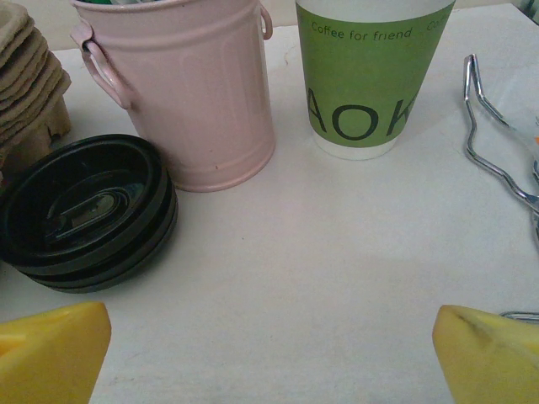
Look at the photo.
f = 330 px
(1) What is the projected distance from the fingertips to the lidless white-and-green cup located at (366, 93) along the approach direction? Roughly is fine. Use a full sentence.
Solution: The approach-axis offset between the TCP and the lidless white-and-green cup located at (366, 93) is 12 cm.
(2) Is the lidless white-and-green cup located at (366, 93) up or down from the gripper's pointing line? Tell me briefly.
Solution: The gripper should go up.
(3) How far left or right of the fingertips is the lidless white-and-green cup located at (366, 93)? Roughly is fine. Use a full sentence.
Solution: Centering the tool tip on the lidless white-and-green cup located at (366, 93) calls for a sideways translation of 5 cm right.
